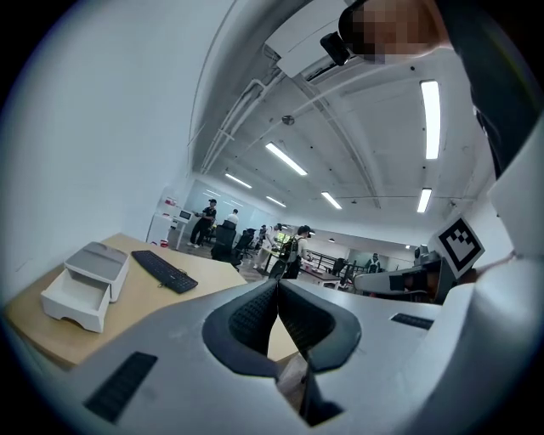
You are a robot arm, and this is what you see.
Operator: From the camera, how far is the spot at pixel (314, 201)? Tell me briefly.
Robot: I'd estimate 5.77 meters.
Operator: From the camera, how far is the spot at pixel (390, 178)? Tell me briefly.
Robot: I'd estimate 2.69 meters.
Operator: From the camera, how far is the spot at pixel (363, 234)? Tell me briefly.
Robot: I'd estimate 4.35 meters.
